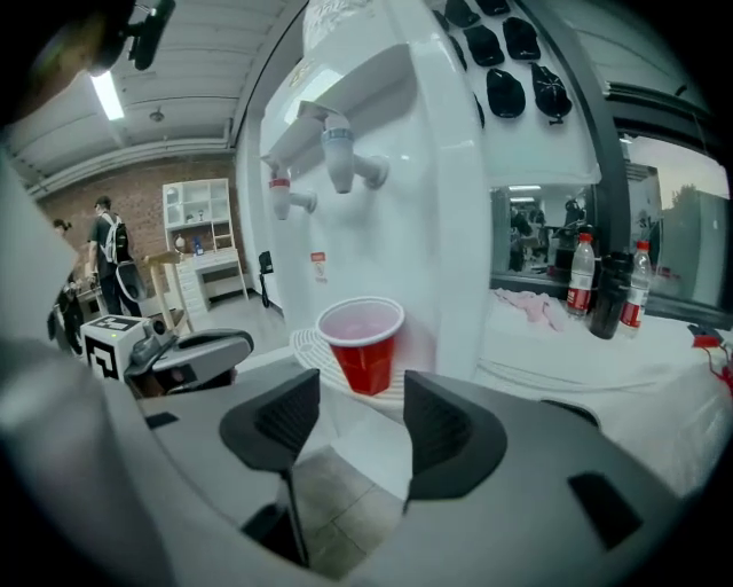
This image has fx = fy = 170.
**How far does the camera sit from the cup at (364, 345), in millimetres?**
117 millimeters

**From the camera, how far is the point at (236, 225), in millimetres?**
2348 millimeters

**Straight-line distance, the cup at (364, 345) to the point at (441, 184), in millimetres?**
117 millimeters

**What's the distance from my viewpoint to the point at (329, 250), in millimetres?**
211 millimeters

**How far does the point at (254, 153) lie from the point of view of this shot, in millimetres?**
1590 millimeters

